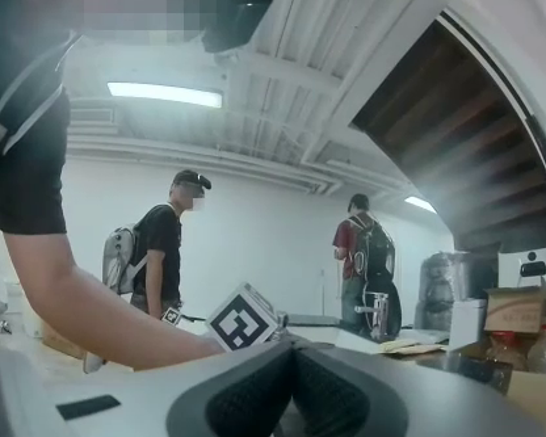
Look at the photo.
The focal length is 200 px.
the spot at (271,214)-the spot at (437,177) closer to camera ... The spot at (437,177).
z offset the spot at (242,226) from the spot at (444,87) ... 1.63 m.
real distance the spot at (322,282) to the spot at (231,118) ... 2.51 m.
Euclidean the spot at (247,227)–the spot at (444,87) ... 2.66 m.
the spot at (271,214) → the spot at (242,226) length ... 0.45 m.
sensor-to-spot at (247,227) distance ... 2.78 m.
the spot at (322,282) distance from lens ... 2.72 m.
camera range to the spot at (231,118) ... 2.38 m.
